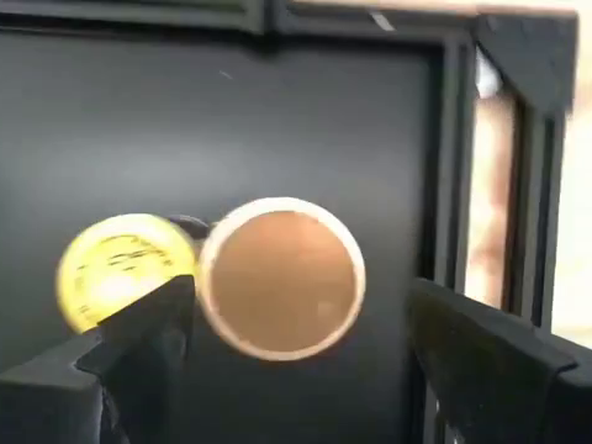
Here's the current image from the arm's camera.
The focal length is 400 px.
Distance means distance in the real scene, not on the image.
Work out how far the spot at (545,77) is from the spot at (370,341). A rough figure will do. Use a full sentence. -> The spot at (545,77) and the spot at (370,341) sit about 19cm from each other.
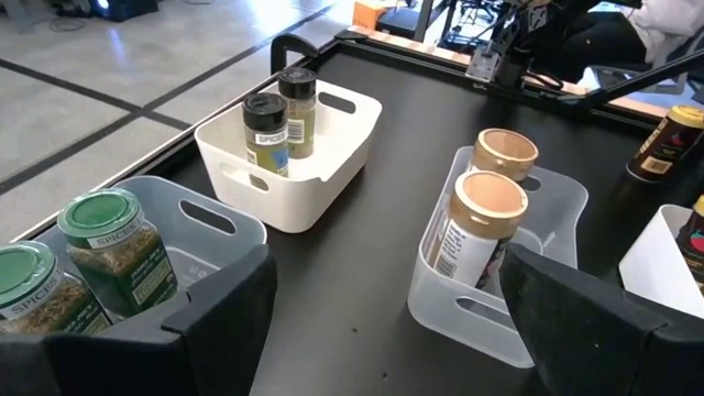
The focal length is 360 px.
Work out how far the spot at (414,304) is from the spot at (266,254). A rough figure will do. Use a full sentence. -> The spot at (414,304) and the spot at (266,254) sit about 25cm from each other.
